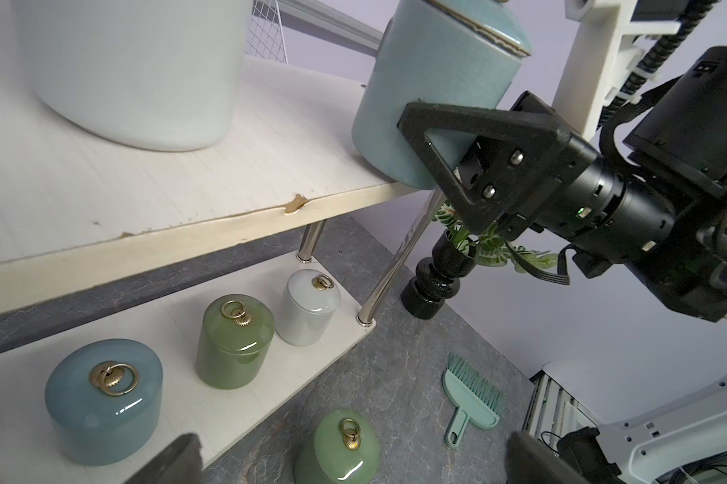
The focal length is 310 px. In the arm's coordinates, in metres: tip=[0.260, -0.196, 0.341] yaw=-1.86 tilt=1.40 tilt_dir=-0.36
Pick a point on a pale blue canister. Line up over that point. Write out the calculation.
Pale blue canister: at (106, 382)
Going straight down, the gripper lands: below the image
Gap right in the image ≈ -0.129 m
Gap up in the image ≈ 0.097 m
Image right, in the arm's axes = (cos(yaw), sin(yaw)) = (cos(-1.86), sin(-1.86)) = (-0.285, -0.958)
Image up, in the arm's axes = (-sin(yaw), cos(yaw)) = (0.958, -0.285)
Move = gap right * image right + gap up * image up = -0.129 * (-0.285, -0.958) + 0.097 * (0.958, -0.285) = (0.130, 0.096) m
New position = tip + move = (0.260, -0.196) + (0.130, 0.096) = (0.390, -0.100) m
Length of the move = sqrt(0.130^2 + 0.096^2) = 0.162 m
Lined up before moving (within 0.02 m)? 0.162 >= 0.02, so no
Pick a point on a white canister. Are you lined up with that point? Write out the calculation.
White canister: at (310, 303)
Going straight down, the gripper lands: below the image
Gap right in the image ≈ 0.021 m
Gap up in the image ≈ 0.244 m
Image right, in the arm's axes = (cos(yaw), sin(yaw)) = (cos(-1.86), sin(-1.86)) = (-0.285, -0.958)
Image up, in the arm's axes = (-sin(yaw), cos(yaw)) = (0.958, -0.285)
Move = gap right * image right + gap up * image up = 0.021 * (-0.285, -0.958) + 0.244 * (0.958, -0.285) = (0.228, -0.090) m
New position = tip + move = (0.260, -0.196) + (0.228, -0.090) = (0.488, -0.286) m
Length of the move = sqrt(0.228^2 + (-0.090)^2) = 0.245 m
Lined up (within 0.02 m)? 0.245 >= 0.02, so no
